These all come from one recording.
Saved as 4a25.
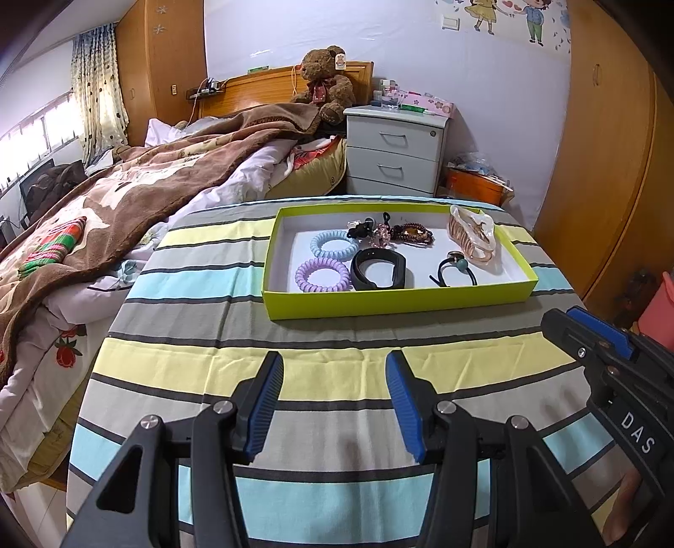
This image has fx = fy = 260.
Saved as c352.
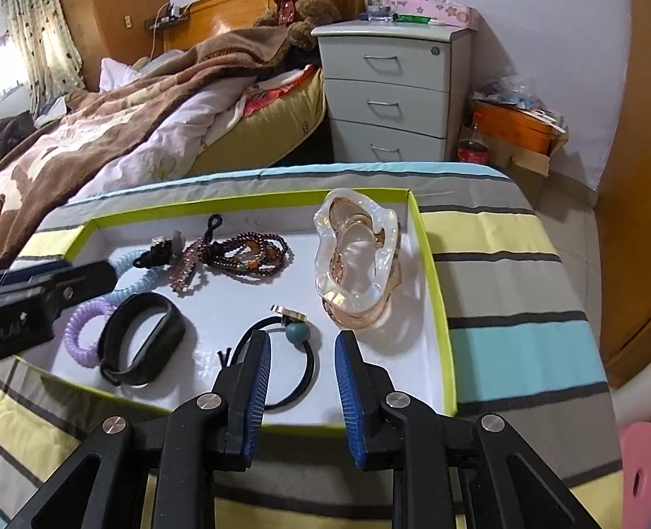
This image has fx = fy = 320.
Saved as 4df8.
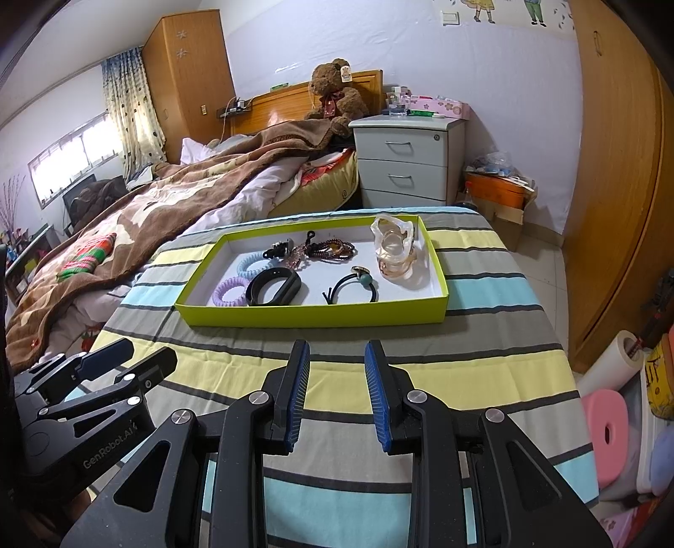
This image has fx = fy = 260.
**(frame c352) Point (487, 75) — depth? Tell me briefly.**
The depth of point (487, 75) is 0.907m.

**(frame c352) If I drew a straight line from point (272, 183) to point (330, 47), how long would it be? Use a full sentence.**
The vector from point (272, 183) to point (330, 47) has a length of 0.721m.

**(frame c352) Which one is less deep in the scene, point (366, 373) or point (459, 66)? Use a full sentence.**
Between point (366, 373) and point (459, 66), the one closer to the camera is point (366, 373).

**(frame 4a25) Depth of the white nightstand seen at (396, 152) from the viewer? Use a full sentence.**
Judging by eye, the white nightstand seen at (396, 152) is 0.894m from the camera.

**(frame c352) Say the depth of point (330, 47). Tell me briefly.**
The camera sees point (330, 47) at a depth of 0.752m.

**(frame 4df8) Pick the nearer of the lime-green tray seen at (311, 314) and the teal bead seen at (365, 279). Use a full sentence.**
Between the lime-green tray seen at (311, 314) and the teal bead seen at (365, 279), the one closer to the camera is the lime-green tray.

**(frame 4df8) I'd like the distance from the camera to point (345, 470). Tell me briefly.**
The distance from the camera to point (345, 470) is 0.141m.

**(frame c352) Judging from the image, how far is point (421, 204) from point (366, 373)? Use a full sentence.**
The direct distance between point (421, 204) and point (366, 373) works out to 0.184m.

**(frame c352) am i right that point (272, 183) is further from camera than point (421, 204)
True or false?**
True.

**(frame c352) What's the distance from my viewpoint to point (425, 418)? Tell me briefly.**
The camera is separated from point (425, 418) by 0.072m.

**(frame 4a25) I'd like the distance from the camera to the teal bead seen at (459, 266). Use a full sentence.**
In camera coordinates, the teal bead seen at (459, 266) has a depth of 0.261m.

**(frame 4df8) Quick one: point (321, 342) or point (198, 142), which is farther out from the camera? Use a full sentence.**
Comparing point (198, 142) with point (321, 342), the object at greater depth is point (198, 142).

